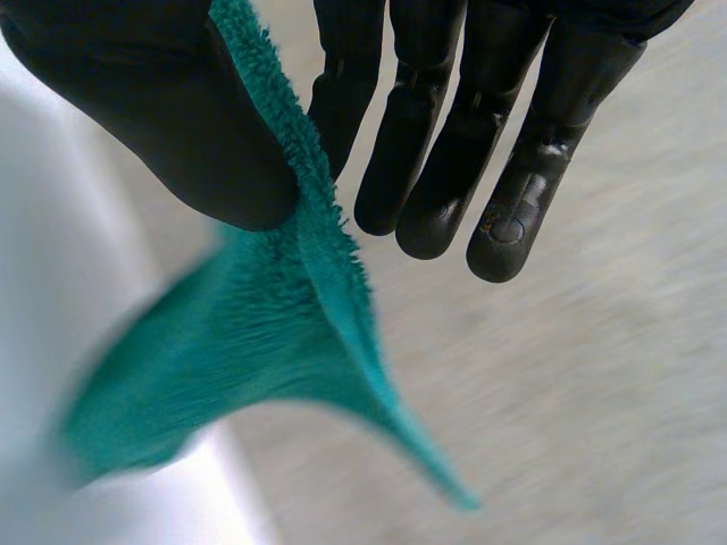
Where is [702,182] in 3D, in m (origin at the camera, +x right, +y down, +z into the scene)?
(0.436, -0.110, 0.563)

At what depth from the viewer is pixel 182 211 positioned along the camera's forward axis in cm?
71.0

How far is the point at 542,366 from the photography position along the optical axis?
0.57 meters

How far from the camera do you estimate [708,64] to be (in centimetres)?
58.3

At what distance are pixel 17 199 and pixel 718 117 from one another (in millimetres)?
879

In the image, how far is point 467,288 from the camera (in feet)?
1.97

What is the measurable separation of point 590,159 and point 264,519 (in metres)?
0.66

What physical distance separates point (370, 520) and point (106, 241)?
54.1 cm

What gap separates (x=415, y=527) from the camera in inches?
22.38

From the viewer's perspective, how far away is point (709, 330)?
53.6cm

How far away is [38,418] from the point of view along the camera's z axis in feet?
1.30

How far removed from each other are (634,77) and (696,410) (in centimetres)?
43.4

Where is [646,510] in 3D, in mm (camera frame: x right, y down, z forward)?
(337, 284, 520)

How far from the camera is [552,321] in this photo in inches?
22.57

